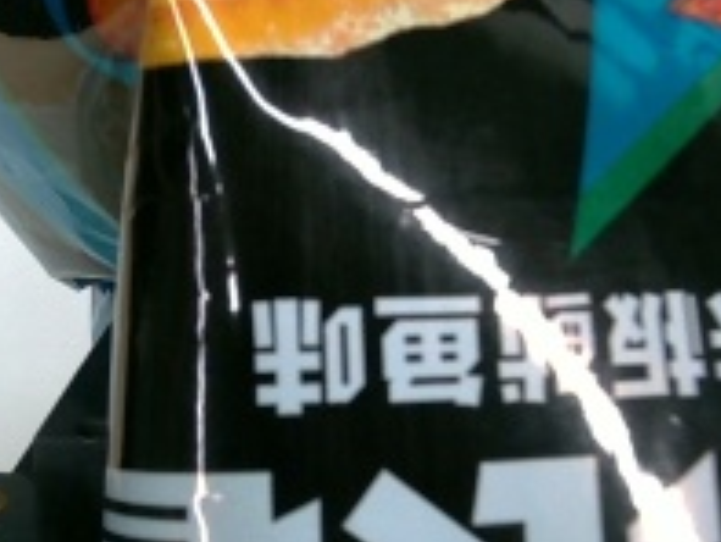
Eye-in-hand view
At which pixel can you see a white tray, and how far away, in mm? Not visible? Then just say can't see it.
can't see it
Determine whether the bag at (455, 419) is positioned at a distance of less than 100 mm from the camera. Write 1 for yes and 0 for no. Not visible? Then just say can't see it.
1
